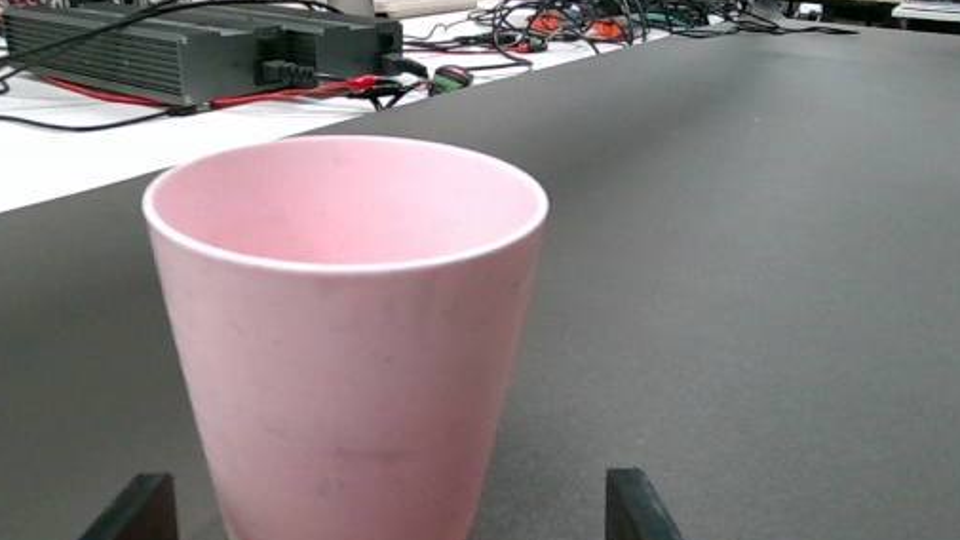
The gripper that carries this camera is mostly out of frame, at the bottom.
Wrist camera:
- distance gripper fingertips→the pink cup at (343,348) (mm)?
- approx 67 mm
